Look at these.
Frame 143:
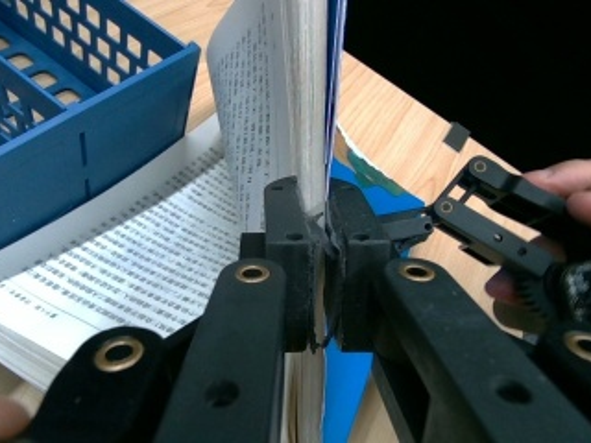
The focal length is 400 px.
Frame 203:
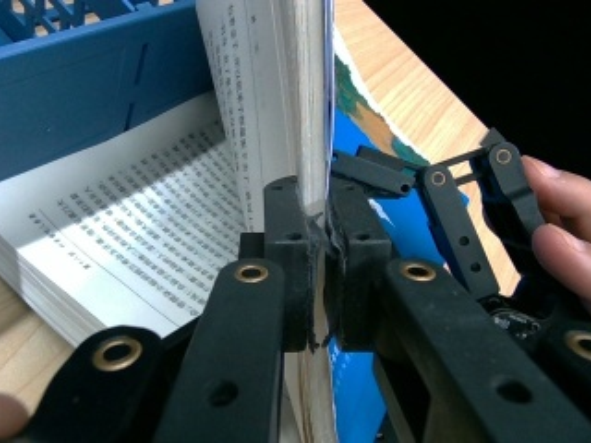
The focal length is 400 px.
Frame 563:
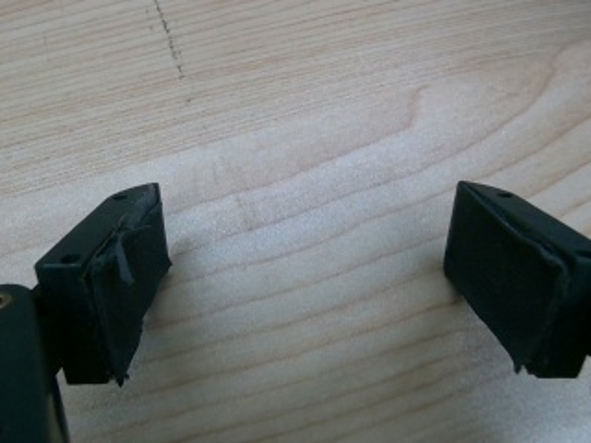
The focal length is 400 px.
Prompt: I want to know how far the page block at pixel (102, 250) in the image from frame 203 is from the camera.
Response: 6.9 inches

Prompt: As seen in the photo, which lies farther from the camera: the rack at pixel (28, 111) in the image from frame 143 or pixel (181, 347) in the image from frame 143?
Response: the rack at pixel (28, 111) in the image from frame 143

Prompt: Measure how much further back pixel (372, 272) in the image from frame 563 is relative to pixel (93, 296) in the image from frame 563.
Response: 1.7 inches

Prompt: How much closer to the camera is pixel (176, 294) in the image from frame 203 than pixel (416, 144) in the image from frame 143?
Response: 8.7 inches

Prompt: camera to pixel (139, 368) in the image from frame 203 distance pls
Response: 2.2 inches

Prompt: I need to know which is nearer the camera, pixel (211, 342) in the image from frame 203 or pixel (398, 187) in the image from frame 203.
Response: pixel (211, 342) in the image from frame 203

